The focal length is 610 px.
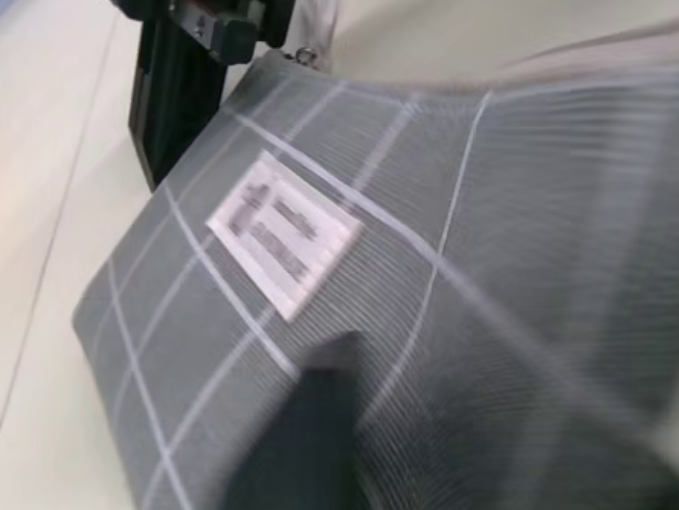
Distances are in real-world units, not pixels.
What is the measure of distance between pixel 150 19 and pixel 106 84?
199mm

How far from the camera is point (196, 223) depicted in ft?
0.572

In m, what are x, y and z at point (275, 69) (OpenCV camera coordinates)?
(-0.021, -0.060, 0.201)

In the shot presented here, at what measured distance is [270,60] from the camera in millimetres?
210

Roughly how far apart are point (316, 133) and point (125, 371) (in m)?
0.081

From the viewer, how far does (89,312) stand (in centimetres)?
20.1

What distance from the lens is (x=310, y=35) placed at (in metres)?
0.215

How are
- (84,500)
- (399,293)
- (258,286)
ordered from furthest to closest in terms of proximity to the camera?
(84,500) > (258,286) > (399,293)

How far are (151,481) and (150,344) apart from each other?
0.036 m

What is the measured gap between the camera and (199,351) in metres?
0.143

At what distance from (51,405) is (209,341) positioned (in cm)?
11.8

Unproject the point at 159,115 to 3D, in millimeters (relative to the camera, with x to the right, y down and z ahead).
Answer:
(-62, -48, 215)

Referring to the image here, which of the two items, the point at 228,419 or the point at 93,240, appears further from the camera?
the point at 93,240

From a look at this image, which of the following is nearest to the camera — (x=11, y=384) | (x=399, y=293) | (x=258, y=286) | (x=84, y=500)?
(x=399, y=293)

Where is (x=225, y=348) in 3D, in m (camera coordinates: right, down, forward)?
(-0.026, 0.021, 0.136)

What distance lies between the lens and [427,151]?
0.125 meters

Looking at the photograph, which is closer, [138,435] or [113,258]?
[138,435]

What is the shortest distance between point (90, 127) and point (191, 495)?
0.284 metres

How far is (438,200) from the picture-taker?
0.115 m

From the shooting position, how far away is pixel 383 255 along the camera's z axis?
4.58 inches

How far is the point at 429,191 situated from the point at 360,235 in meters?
0.017

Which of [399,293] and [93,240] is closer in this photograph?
[399,293]

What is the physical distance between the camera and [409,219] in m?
0.117
